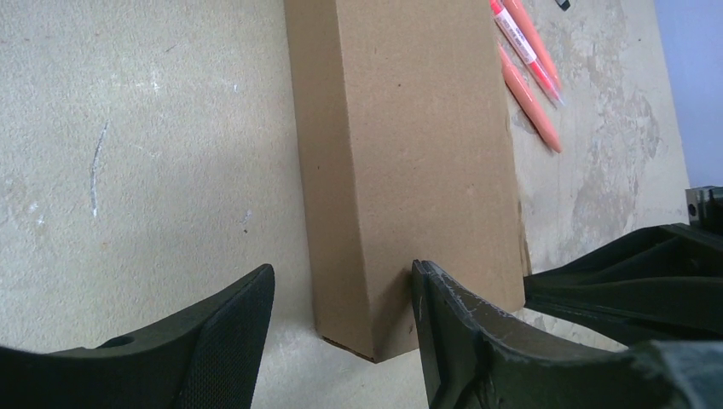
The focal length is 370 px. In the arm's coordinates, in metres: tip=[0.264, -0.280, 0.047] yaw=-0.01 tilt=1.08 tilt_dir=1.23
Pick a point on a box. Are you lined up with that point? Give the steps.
Box: at (410, 182)
Going straight down, the gripper lands at: (347, 267)
Gap right in the picture ≈ 0.021 m
Gap up in the picture ≈ 0.035 m
Picture right, in the arm's axes = (cos(yaw), sin(yaw)) = (cos(-0.01), sin(-0.01)) = (1.000, -0.010)
Picture up, in the arm's axes = (-sin(yaw), cos(yaw)) = (0.010, 1.000)
Move = gap right · picture right + gap up · picture up = 0.021 · (1.000, -0.010) + 0.035 · (0.010, 1.000) = (0.021, 0.035) m
Target = tip + move = (0.264, -0.280) + (0.021, 0.035) = (0.285, -0.245) m
Length of the move = √(0.021² + 0.035²) = 0.041 m
Lined up (within 0.02 m)? 0.041 ≥ 0.02, so no
